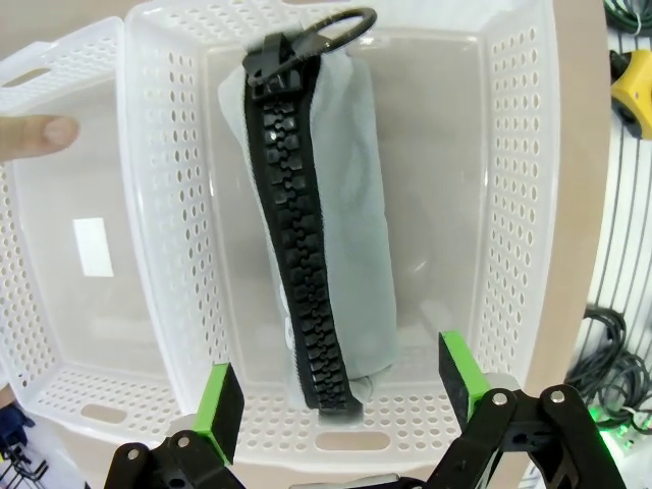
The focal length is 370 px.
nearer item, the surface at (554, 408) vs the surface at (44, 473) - The surface at (554, 408)
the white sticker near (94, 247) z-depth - 26.5 cm
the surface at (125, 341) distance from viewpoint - 29.2 cm
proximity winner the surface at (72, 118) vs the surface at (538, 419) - The surface at (538, 419)
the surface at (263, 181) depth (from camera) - 14.3 cm
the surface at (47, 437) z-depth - 178.8 cm
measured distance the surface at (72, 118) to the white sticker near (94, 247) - 10.7 cm
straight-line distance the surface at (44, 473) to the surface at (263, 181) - 349.9 cm
